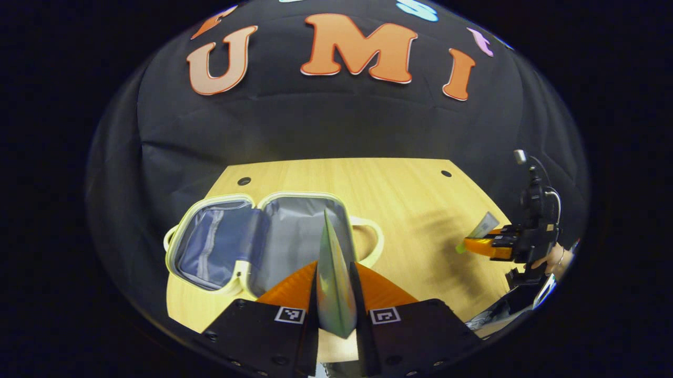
What's the depth to the suitcase at 262,239? -> 33.9cm
What's the depth to pixel 207,251? -> 28.4cm
What's the depth to the wooden table at 410,199? -> 50.8cm
